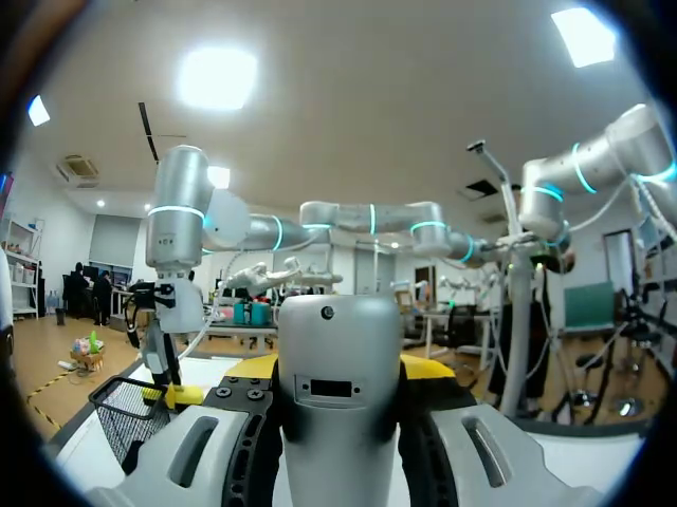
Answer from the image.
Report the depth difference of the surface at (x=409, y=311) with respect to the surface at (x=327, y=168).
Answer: 1.52 m
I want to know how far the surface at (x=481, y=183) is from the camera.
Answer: 2.69 m
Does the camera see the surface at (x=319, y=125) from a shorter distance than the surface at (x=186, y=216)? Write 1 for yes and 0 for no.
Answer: 0
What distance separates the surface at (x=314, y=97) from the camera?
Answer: 1.59 m
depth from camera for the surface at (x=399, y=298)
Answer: 4.51 m
